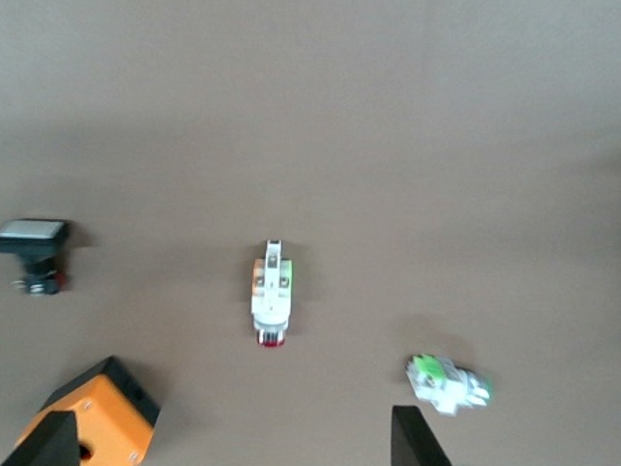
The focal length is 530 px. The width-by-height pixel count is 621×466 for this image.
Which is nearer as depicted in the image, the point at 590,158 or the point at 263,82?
the point at 263,82

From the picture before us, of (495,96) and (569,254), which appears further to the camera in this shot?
(569,254)

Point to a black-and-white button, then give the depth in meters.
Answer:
(32,244), 0.390 meters

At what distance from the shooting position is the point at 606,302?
1.506 ft

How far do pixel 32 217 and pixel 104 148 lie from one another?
0.086 meters

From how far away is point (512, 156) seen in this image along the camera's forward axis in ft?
1.364

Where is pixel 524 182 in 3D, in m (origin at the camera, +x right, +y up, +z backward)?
(0.165, 0.039, -0.423)

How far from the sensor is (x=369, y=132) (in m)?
0.405

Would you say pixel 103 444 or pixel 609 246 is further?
pixel 609 246

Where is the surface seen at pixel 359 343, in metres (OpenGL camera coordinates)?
(0.042, -0.094, -0.463)

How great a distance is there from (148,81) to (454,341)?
0.328 m

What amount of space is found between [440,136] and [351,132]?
67 millimetres

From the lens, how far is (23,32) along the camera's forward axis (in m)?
0.370

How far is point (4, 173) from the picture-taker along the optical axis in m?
0.403

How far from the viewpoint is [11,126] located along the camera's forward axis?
39.2 cm

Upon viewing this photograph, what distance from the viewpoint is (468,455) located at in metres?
0.505

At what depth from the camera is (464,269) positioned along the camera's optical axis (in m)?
0.445

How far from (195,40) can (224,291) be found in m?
0.200
